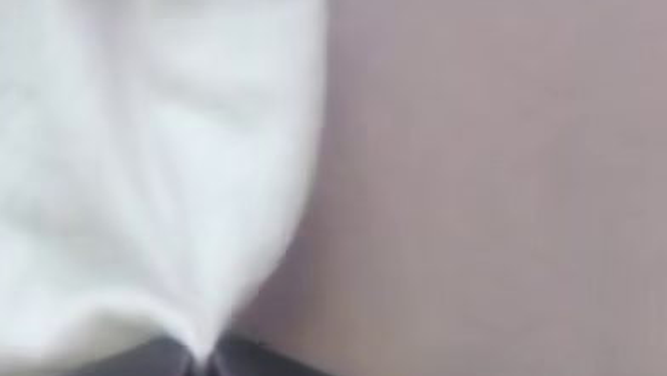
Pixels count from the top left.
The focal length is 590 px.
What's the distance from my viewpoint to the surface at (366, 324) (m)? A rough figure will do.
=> 0.13m
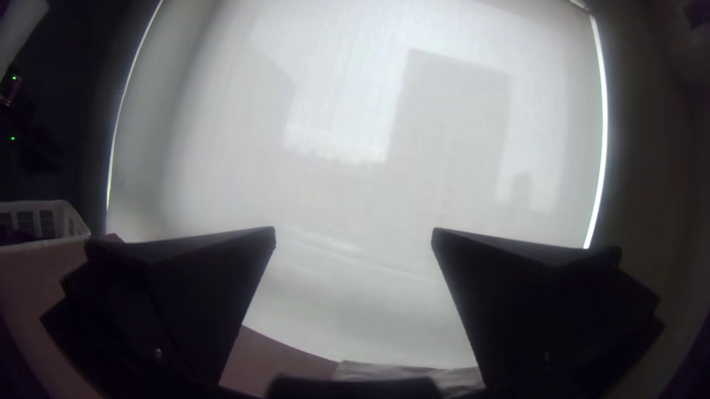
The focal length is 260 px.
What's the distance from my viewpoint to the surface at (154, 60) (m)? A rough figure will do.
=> 0.76m
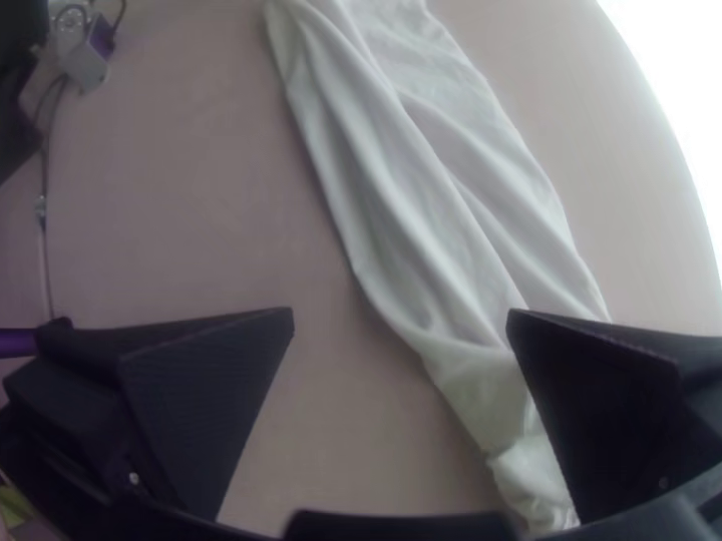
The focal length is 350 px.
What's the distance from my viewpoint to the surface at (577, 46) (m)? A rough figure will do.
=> 0.27m
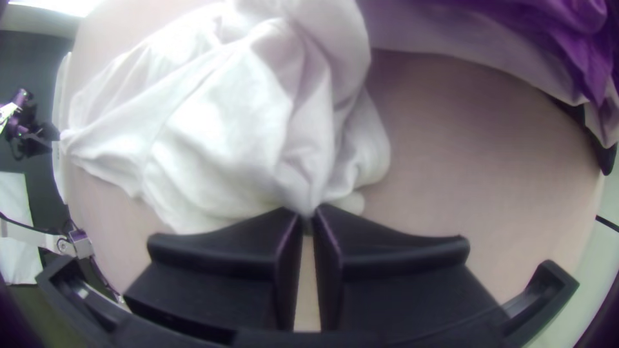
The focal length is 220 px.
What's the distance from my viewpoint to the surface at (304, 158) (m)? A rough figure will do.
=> 0.09m
